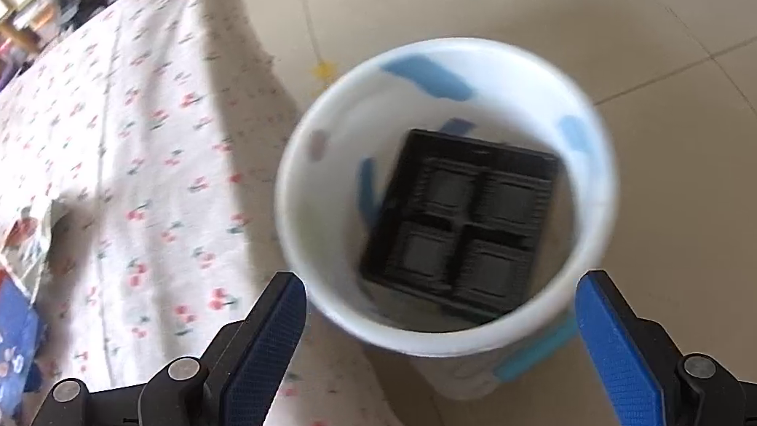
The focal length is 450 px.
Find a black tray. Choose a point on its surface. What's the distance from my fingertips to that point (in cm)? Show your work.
Where the fingertips would meet: pixel (445, 285), depth ≈ 12.9 cm
Black tray: pixel (453, 239), depth ≈ 31.1 cm
Ahead = object depth - fingertip depth = 31.1 - 12.9 = 18.2 cm
Right of the fingertips ≈ 0.7 cm
Down from the fingertips ≈ 1.8 cm
Total distance = √(ahead² + right² + down²) = √(18.2² + 0.7² + 1.8²) = 18.3 cm
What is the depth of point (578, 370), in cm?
44.1
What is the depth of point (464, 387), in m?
0.341
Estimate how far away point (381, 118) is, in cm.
30.8
